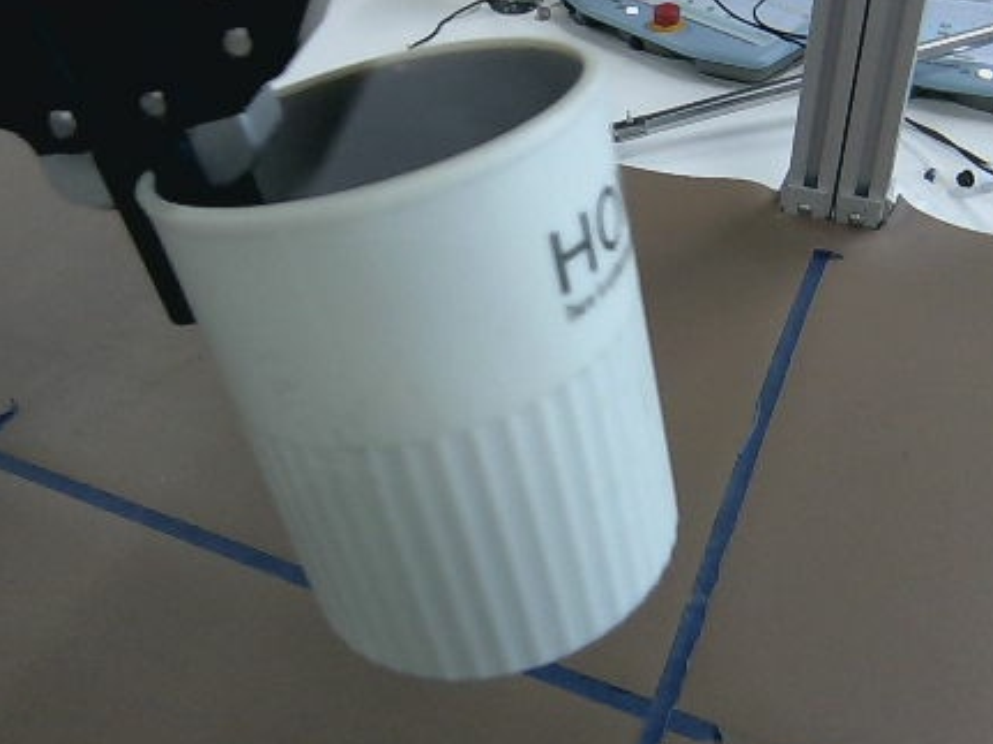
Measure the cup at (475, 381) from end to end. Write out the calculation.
Physical span ≈ 14.4 cm
Opposite edges: (338, 73), (591, 640)
Apparent span = √((591 − 338)² + (640 − 73)²) = 621 px
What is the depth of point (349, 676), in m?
0.467
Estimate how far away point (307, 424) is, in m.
0.214
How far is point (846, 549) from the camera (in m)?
0.503
